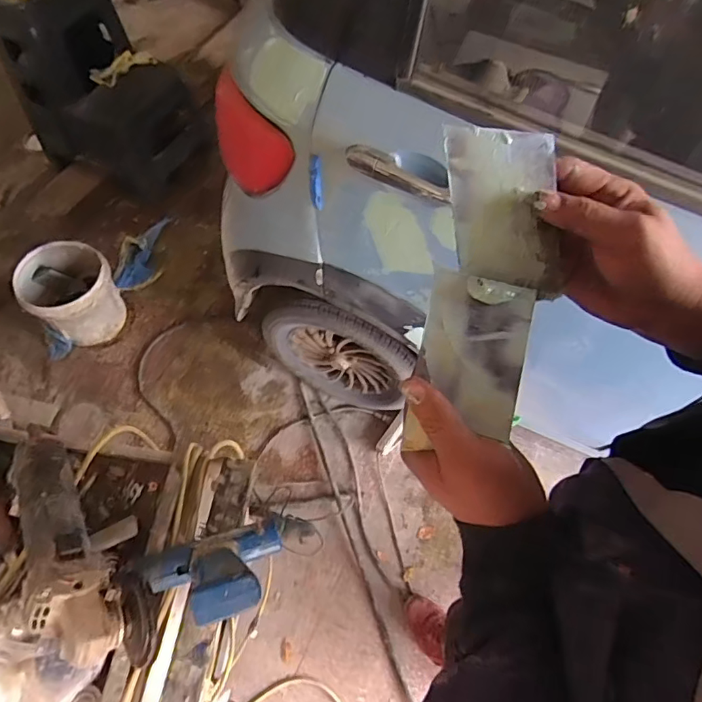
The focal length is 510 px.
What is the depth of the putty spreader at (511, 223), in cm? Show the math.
Edge pixels: (500, 129), (509, 285)
Physical size: about 11.3 cm
Size in the image = sqrt((509 - 500)^2 + (285 - 129)^2) = 156 px
Depth = focal length * physical size / size in the image = 510 * 11.3 / 156 = 36.9 cm
